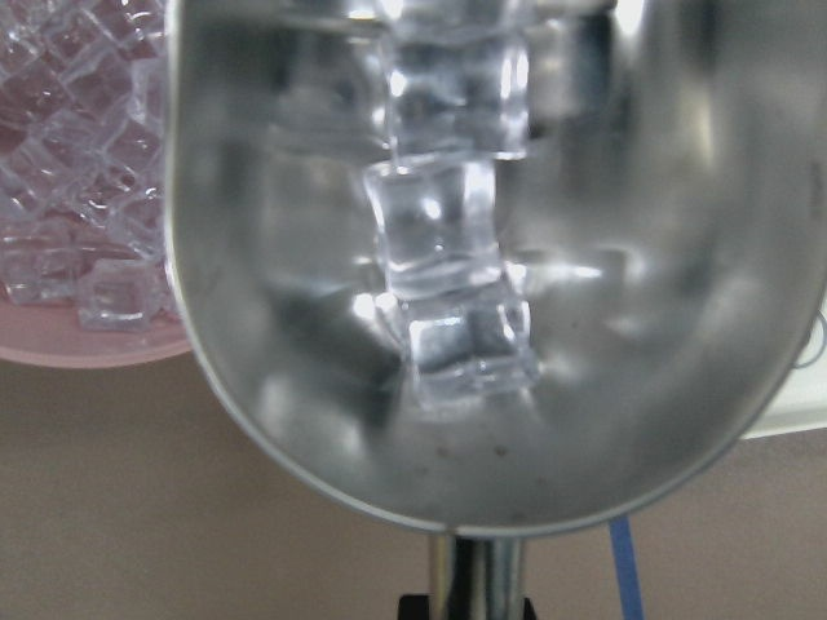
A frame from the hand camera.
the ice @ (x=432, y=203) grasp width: 2.4 cm
